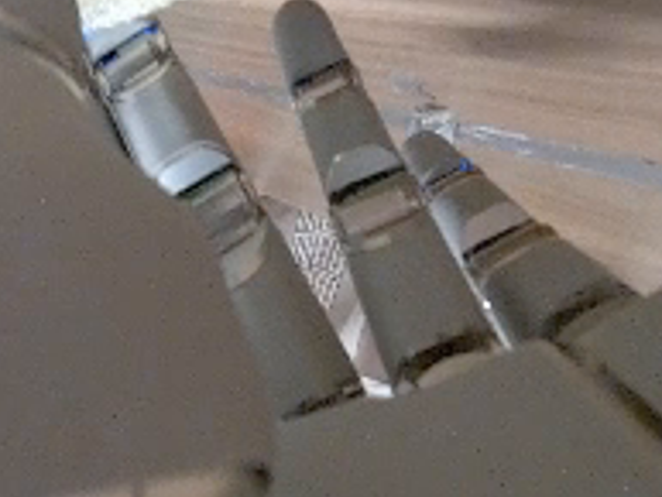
Input: What's the camera's distance to point (87, 471) in inches?
Output: 1.8 inches.
Input: Given point (293, 169) and point (94, 457), return the one farther from the camera.
Output: Point (293, 169).
Input: How much distance separates the camera from point (337, 80) in inches?
Output: 6.4 inches.
Input: From this vantage point, how far off is point (656, 437) in inches?
Output: 2.6 inches.
